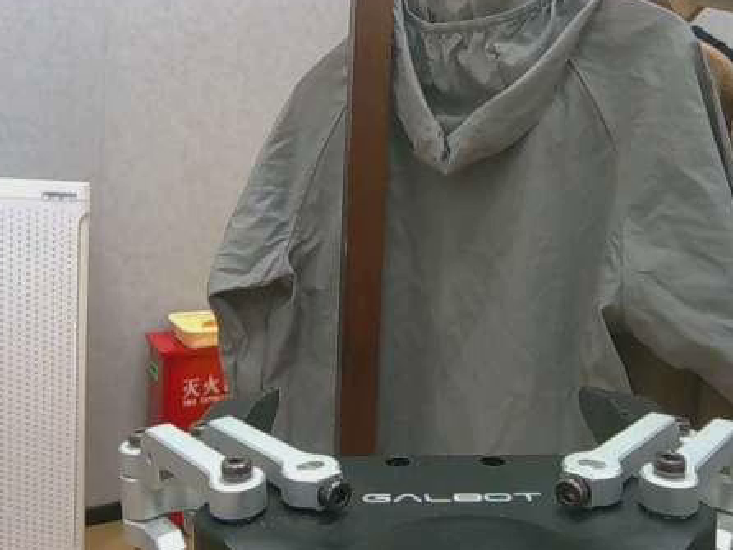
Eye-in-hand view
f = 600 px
The straight-line distance between the surface at (119, 23) and the surface at (447, 385) is 5 feet.
The straight-line distance between the surface at (633, 125) and the surface at (179, 187) is 5 feet.
The straight-line distance between the surface at (334, 245) and the surface at (138, 375) is 5 feet.
The surface at (179, 187) has a depth from the camera of 6 feet.
In camera coordinates, the surface at (447, 385) has a depth of 2 feet.
